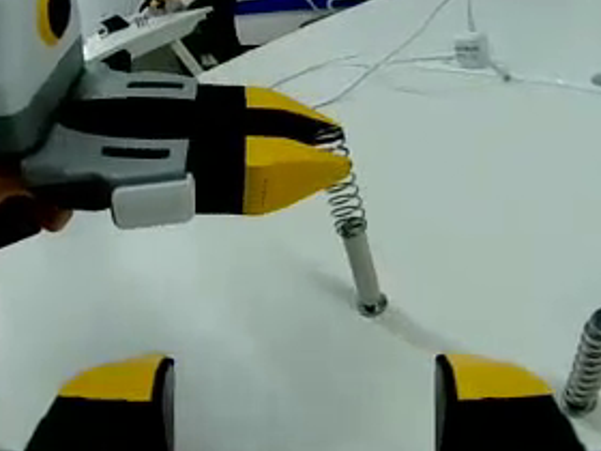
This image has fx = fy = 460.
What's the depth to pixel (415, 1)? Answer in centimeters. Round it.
88 cm
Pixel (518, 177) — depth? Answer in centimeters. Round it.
30 cm
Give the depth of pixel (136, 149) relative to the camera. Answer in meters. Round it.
0.16 m
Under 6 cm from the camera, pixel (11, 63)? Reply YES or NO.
NO
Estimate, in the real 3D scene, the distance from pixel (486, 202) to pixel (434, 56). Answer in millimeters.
335 mm
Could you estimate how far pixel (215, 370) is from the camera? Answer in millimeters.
241 mm
